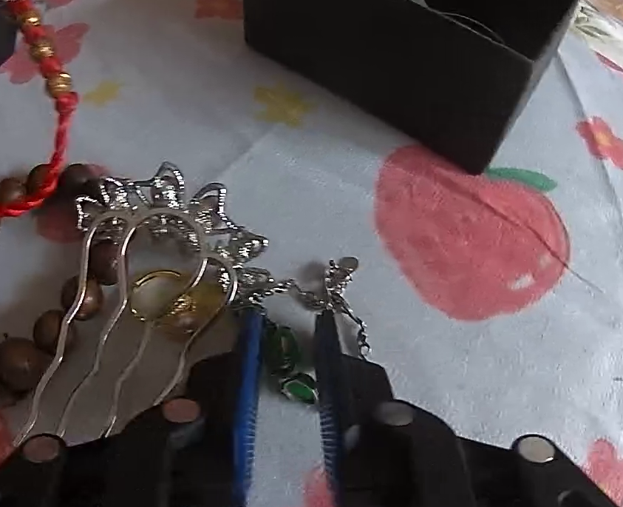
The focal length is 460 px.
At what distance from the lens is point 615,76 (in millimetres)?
229

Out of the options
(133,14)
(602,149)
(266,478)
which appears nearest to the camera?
(266,478)

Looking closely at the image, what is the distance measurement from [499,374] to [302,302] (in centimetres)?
6.6

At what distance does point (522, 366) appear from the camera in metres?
0.133

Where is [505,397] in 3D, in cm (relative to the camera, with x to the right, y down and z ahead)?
(6.0, 4.5, 12.8)

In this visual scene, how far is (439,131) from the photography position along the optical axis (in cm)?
16.7

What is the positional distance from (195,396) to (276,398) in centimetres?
4.1

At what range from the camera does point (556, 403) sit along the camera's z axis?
0.127 metres

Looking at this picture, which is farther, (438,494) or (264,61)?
(264,61)

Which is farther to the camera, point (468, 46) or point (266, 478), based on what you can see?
point (468, 46)

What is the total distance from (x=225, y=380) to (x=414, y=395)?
6.2cm

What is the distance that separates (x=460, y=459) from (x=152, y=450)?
0.052m

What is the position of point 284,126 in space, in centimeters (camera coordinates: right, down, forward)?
(-1.0, -5.0, 17.7)

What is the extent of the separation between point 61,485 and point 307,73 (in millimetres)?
180

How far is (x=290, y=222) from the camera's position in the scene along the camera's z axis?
0.504 ft

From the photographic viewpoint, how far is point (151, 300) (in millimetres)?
130

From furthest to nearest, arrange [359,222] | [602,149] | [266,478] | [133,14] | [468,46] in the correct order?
[133,14]
[602,149]
[359,222]
[468,46]
[266,478]

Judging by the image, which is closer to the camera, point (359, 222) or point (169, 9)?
point (359, 222)

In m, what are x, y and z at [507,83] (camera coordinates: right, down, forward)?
(0.065, -0.054, 0.133)

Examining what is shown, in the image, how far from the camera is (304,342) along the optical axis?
0.436ft

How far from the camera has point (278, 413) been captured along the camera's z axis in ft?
0.398

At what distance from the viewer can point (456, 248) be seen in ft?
0.505
